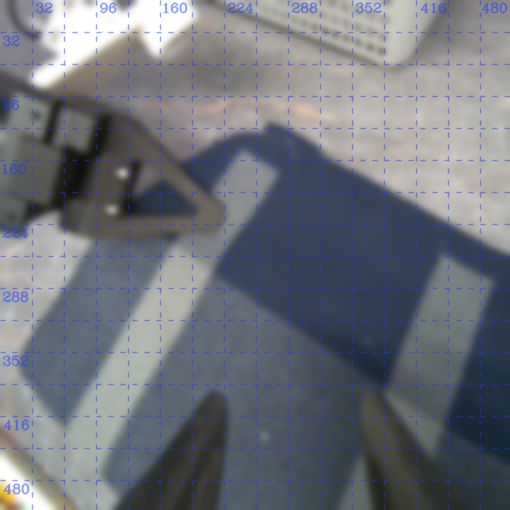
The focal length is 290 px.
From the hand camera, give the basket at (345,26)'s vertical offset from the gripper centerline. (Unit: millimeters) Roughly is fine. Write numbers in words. One hundred thirty-eight millimetres up
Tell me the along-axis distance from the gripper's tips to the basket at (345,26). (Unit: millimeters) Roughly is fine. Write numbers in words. Two hundred thirty-two millimetres
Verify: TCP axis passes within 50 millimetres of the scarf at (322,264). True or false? True
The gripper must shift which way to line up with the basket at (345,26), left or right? Right
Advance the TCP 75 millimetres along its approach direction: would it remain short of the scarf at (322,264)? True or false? True
